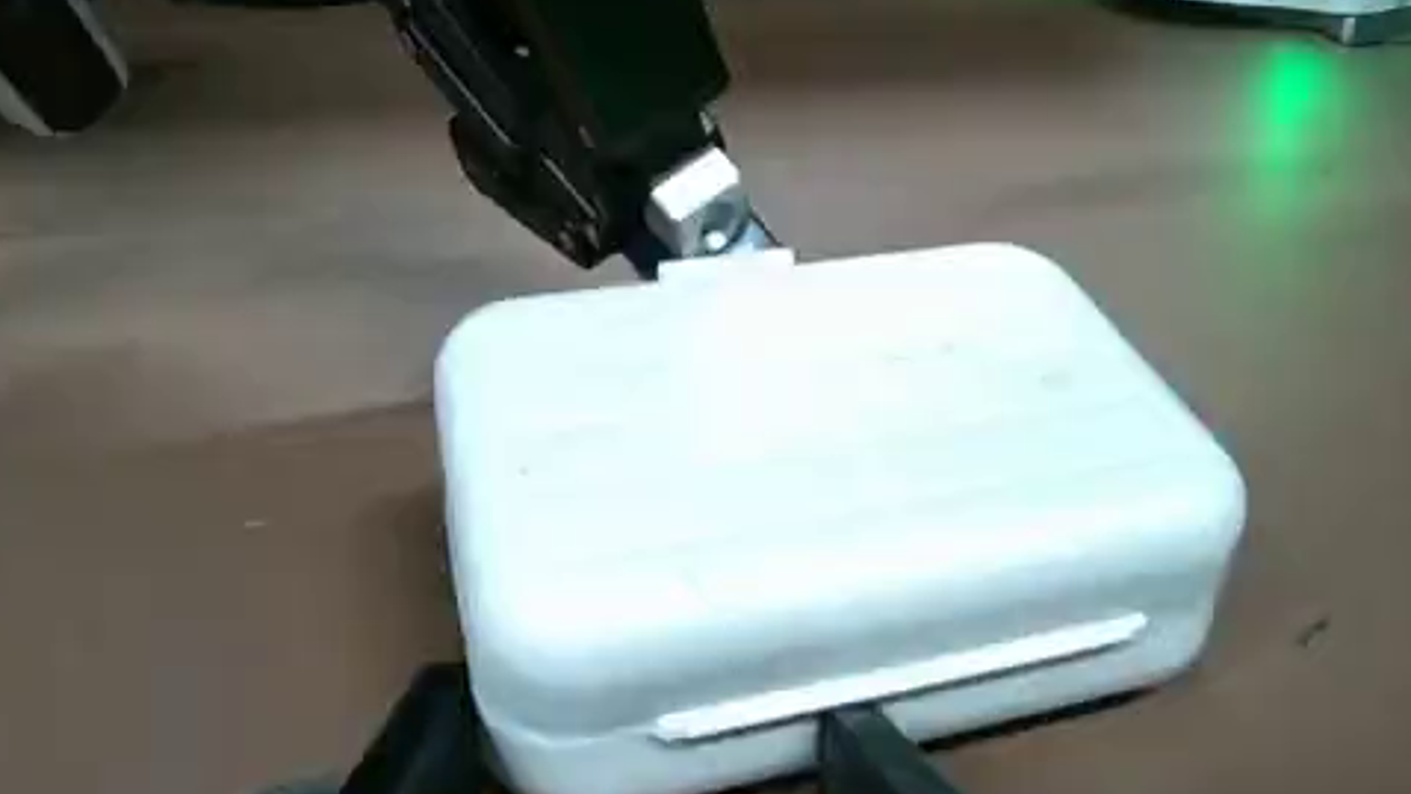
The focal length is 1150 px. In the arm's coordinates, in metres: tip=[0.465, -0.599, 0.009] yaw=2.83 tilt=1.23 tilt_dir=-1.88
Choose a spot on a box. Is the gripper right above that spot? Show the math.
Box: at (807, 470)
Where the gripper would land: (662, 724)
Error right in the image ≈ 0.020 m
Error up in the image ≈ 0.011 m
Image right, in the arm's axes = (cos(yaw), sin(yaw)) = (cos(2.83), sin(2.83)) = (-0.952, 0.307)
Image up, in the arm's axes = (-sin(yaw), cos(yaw)) = (-0.307, -0.952)
Move = error right × image right + error up × image up = 0.020 × (-0.952, 0.307) + 0.011 × (-0.307, -0.952) = (-0.022, -0.004) m
New position = tip + move = (0.465, -0.599) + (-0.022, -0.004) = (0.443, -0.603) m
Distance to move = √((-0.022)² + (-0.004)²) = 0.022 m
Lined up (within 0.02 m)? 0.022 ≥ 0.02, so no
